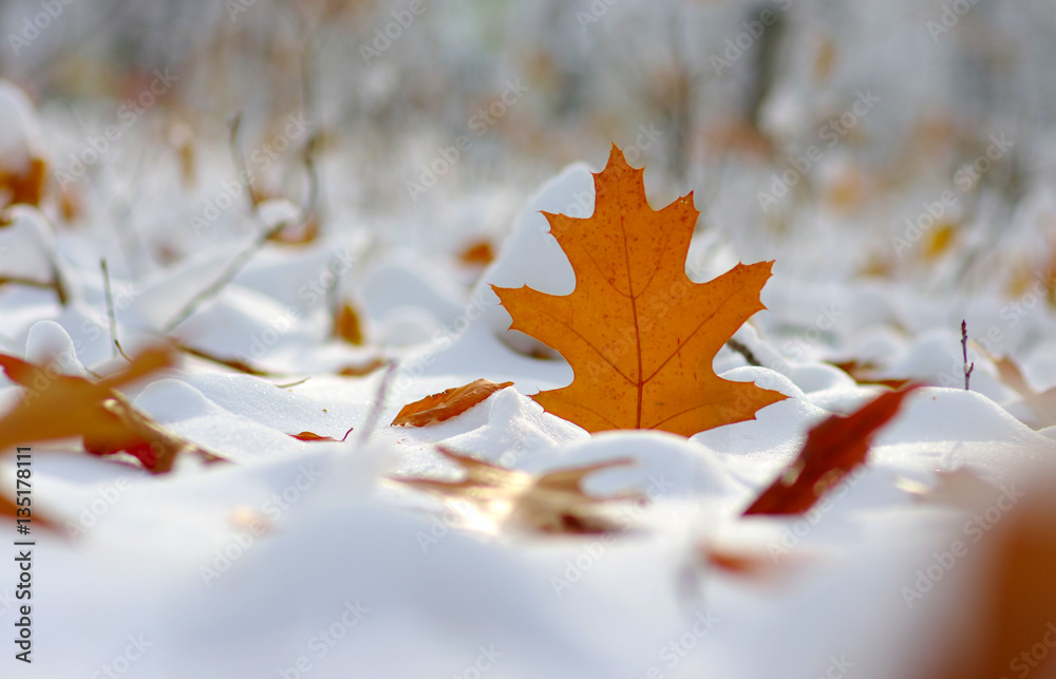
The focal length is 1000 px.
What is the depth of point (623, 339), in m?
0.417
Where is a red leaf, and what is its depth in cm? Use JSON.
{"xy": [827, 458], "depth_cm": 29.8}
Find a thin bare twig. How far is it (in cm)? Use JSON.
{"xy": [110, 307], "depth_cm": 50.0}
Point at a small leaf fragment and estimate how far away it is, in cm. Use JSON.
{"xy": [529, 495], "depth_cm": 29.1}
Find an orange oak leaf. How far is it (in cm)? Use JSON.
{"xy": [640, 318], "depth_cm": 41.7}
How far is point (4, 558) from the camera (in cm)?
25.6
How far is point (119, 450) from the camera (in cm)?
33.1
